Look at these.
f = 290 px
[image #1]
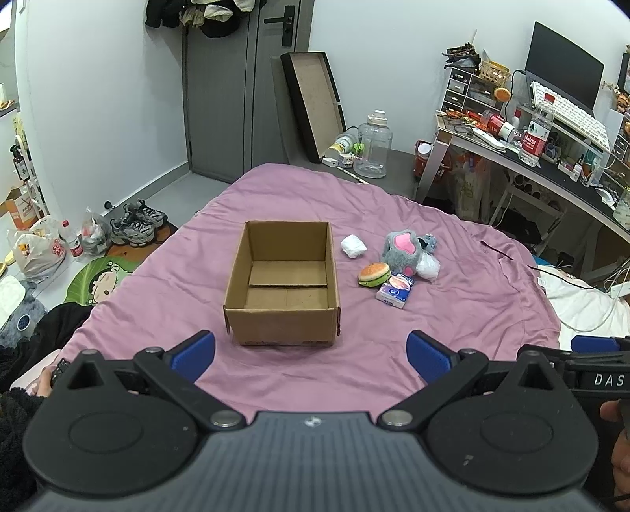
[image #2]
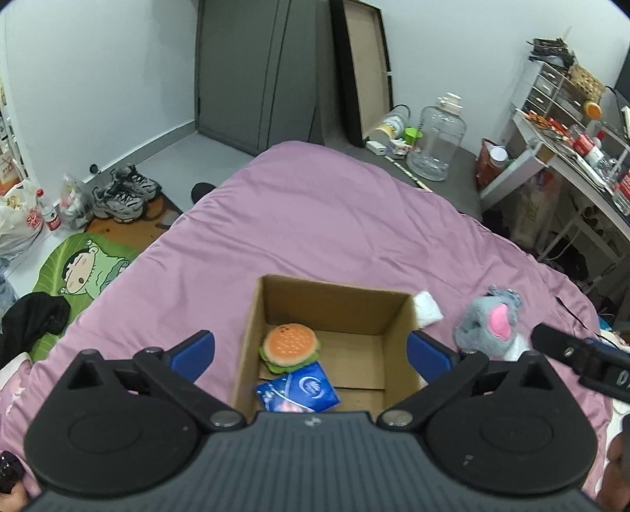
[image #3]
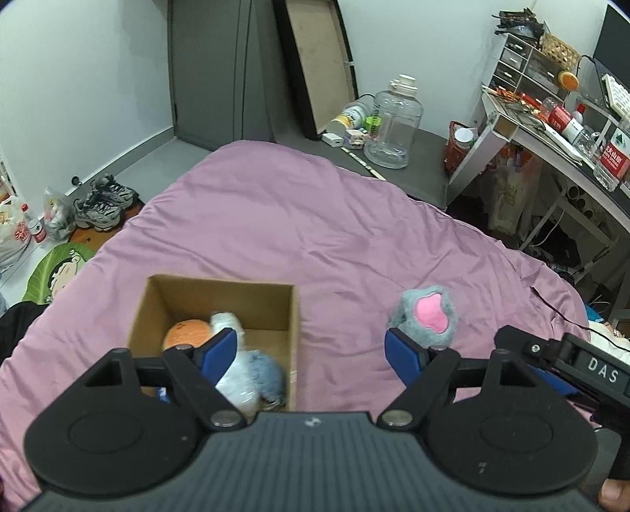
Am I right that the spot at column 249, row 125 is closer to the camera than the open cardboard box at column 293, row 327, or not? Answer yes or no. No.
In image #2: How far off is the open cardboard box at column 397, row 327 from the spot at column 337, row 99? 596 millimetres.
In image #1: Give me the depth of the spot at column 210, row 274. 527 millimetres.
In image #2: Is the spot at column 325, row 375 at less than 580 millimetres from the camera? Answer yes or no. Yes.
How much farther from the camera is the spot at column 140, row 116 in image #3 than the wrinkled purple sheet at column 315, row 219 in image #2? 694 millimetres.
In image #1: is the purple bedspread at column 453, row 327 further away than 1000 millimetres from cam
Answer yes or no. No.
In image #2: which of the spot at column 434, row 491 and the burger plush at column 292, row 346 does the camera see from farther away The burger plush at column 292, row 346.
